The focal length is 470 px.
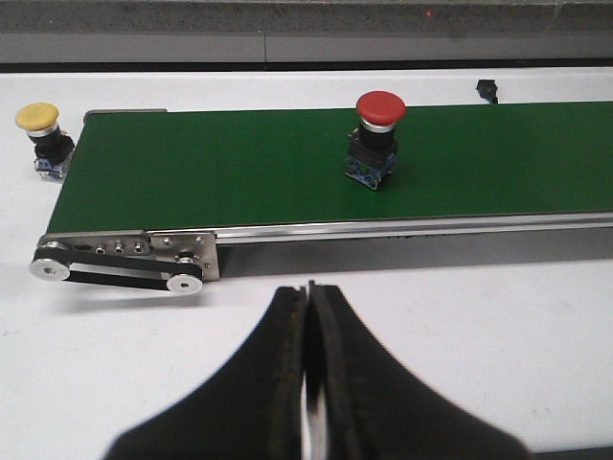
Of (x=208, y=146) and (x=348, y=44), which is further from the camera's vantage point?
(x=348, y=44)

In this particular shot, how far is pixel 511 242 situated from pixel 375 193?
161mm

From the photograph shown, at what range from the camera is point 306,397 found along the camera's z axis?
11.0 cm

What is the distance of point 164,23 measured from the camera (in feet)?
1.92

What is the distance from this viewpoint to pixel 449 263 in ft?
1.46

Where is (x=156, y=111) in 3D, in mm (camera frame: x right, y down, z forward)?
(-148, -95, 463)

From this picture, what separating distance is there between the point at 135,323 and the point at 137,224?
8.5 centimetres

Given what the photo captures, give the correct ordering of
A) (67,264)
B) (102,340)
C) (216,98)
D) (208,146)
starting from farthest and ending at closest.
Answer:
(216,98)
(208,146)
(102,340)
(67,264)

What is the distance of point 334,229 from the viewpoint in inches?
15.06

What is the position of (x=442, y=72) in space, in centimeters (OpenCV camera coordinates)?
(18.7, -18.9, 65.4)

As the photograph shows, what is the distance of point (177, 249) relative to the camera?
377 millimetres

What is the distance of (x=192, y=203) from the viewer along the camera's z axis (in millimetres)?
387

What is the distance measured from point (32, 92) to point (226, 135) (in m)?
0.31

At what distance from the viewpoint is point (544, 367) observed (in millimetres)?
379

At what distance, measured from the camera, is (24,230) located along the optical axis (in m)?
0.45

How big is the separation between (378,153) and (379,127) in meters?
0.03

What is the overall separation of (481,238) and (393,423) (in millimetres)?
435

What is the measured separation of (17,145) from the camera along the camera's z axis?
527 mm

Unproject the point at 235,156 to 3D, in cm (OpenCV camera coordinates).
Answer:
(-6.6, -4.7, 42.6)

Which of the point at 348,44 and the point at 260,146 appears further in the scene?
the point at 348,44

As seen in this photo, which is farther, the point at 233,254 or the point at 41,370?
the point at 233,254

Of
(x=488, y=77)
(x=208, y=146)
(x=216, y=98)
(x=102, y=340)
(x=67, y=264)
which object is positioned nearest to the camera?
(x=67, y=264)

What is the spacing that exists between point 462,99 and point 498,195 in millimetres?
249
